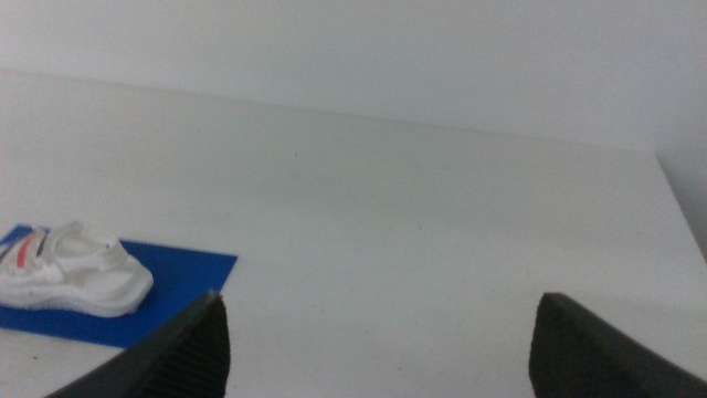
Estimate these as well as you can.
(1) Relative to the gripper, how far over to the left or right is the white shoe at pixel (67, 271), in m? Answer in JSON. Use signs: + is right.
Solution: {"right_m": -0.195}
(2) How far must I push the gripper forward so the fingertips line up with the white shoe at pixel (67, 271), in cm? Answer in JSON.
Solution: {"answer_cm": 19.3}
